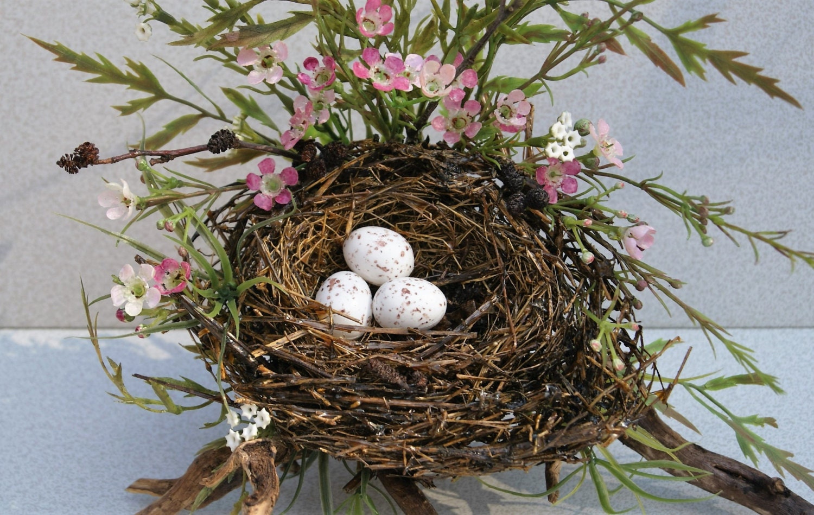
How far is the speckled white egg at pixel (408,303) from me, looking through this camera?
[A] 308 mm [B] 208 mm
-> [A] 308 mm
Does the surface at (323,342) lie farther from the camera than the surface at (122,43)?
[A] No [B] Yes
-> [A] No
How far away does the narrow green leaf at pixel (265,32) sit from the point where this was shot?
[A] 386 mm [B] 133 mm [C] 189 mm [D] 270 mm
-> [D] 270 mm
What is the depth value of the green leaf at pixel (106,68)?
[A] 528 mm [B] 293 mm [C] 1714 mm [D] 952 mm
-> [B] 293 mm
